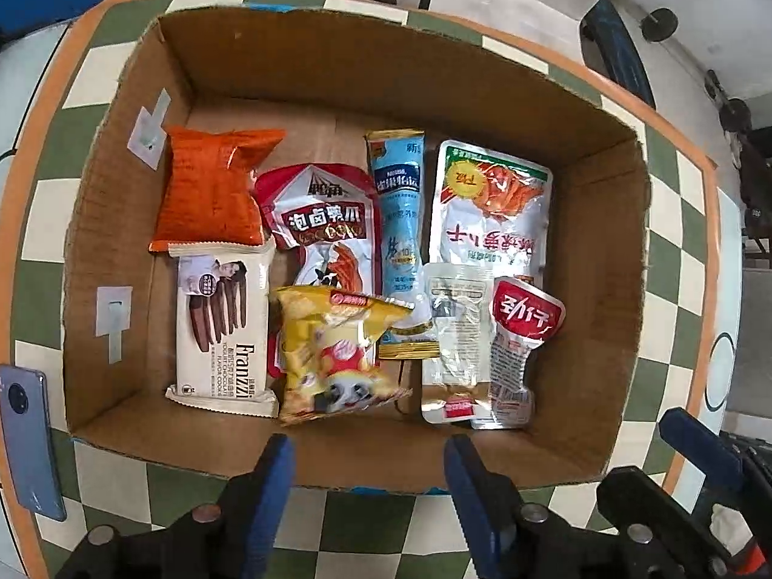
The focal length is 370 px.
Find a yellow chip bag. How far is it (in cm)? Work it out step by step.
Position in the image: (332, 327)
Edges: (342, 290), (346, 411)
Size in the image = √((346 − 342)² + (411 − 290)²) = 121 px
True size ≈ 7.4 cm
Depth = focal length × true size ÷ size in the image = 370 × 7.4 ÷ 121 = 22.6 cm
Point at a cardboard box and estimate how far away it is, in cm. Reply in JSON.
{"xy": [328, 78], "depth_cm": 20.4}
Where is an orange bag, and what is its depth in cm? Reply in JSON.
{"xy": [207, 204], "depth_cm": 20.6}
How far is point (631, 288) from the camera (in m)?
0.20
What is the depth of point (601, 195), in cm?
22.5
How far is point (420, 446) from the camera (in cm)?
23.4
